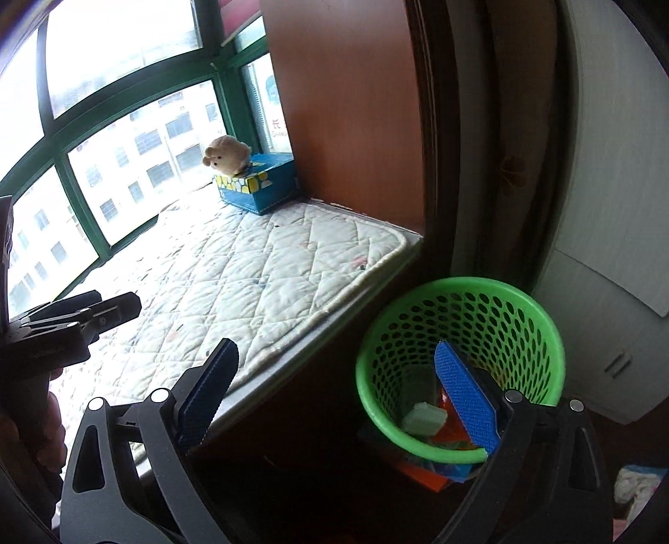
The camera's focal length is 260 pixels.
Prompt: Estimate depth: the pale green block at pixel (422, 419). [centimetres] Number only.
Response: 33.4

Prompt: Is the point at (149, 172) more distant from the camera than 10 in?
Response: Yes

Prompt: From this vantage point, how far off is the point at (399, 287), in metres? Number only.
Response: 0.377

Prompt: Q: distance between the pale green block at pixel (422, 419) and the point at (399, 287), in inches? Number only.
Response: 8.3

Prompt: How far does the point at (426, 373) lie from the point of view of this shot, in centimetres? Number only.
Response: 41.2

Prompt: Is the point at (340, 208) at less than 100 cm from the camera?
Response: Yes

